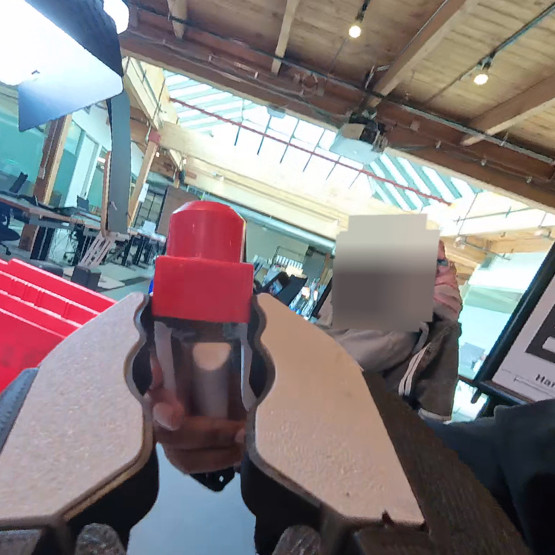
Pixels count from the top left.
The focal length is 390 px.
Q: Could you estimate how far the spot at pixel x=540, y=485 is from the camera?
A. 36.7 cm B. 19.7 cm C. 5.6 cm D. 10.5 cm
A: A
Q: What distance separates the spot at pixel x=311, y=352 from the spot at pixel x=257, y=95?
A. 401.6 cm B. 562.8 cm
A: B
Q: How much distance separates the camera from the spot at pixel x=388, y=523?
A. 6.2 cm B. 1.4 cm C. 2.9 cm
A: A
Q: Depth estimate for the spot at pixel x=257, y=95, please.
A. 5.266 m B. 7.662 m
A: A
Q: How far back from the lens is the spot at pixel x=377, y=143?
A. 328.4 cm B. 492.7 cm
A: B
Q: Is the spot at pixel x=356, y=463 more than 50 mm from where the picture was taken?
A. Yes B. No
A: A
